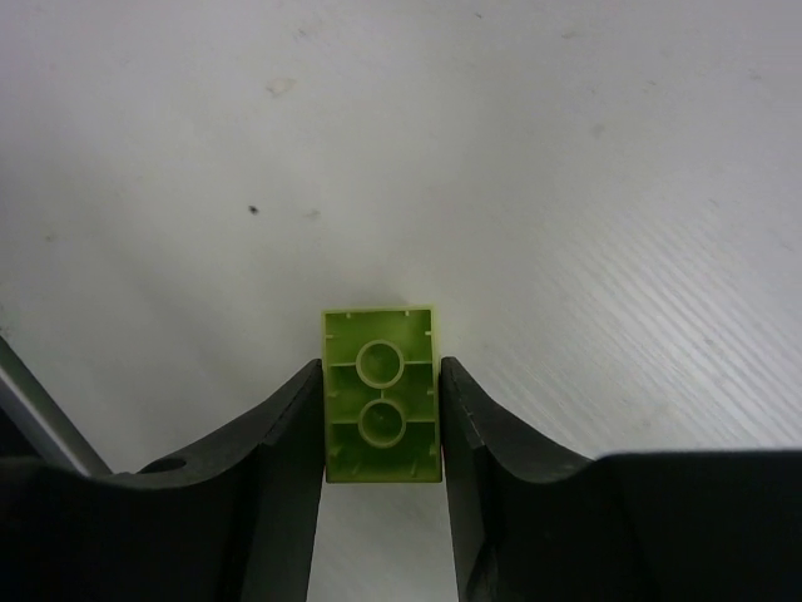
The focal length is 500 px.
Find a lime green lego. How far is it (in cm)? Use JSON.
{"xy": [380, 351], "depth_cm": 13.2}
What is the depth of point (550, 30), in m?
0.154
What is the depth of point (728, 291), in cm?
14.4
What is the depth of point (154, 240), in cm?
17.3
